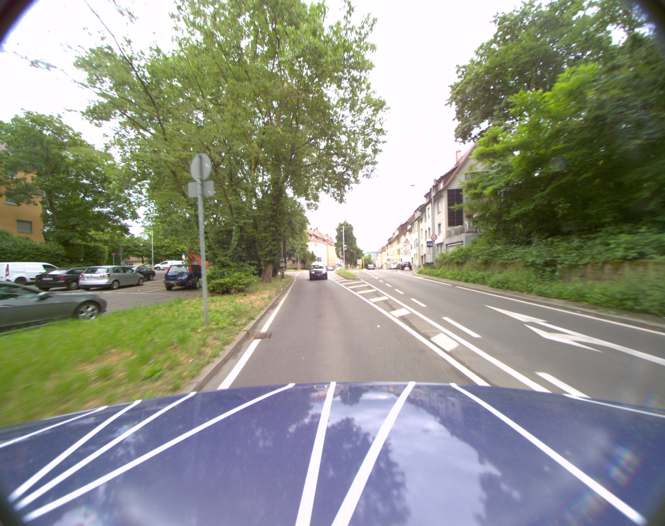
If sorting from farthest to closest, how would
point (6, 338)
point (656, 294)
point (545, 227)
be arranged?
point (545, 227), point (656, 294), point (6, 338)

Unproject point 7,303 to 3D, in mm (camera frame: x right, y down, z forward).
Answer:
(-8220, 943, 5888)

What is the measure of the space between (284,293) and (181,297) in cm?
542

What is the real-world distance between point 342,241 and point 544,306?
48.8 meters

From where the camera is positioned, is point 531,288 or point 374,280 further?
point 374,280

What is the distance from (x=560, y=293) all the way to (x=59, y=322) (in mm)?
14829

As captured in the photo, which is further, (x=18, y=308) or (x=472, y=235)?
(x=472, y=235)

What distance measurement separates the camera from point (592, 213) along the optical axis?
10770 mm

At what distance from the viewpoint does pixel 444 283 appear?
573 inches

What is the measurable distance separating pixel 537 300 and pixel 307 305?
8.27m

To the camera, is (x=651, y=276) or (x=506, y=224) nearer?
(x=651, y=276)

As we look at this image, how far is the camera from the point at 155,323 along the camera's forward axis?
5.72 metres

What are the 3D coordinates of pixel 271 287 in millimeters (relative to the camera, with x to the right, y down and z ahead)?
(-3748, 1291, 13968)

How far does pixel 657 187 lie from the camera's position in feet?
22.7

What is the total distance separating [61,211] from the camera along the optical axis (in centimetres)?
2458

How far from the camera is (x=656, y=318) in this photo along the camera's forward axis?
202 inches

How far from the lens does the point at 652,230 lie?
7.60 m

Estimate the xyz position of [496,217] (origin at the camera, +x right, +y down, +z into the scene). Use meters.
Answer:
(11.36, -3.33, 16.33)

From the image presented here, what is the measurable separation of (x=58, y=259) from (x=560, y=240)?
39040 mm

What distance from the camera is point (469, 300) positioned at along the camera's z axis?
8.93 metres

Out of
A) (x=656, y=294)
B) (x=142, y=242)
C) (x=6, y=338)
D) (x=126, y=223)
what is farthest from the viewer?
(x=142, y=242)

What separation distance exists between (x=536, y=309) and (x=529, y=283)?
269cm

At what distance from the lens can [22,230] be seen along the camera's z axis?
81.1 ft
